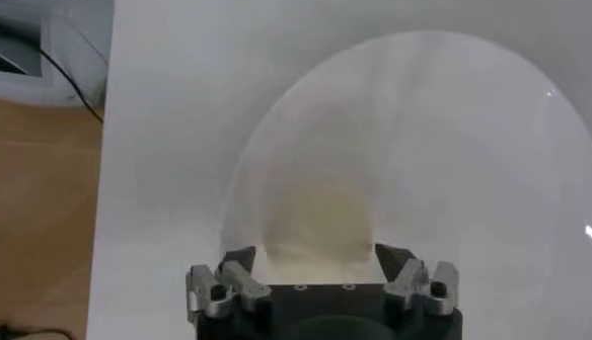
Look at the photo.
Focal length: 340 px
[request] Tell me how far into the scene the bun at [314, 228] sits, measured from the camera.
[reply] 0.247 m.
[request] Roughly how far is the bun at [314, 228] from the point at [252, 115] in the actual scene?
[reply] 0.094 m.
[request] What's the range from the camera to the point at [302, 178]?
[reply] 0.242 m.
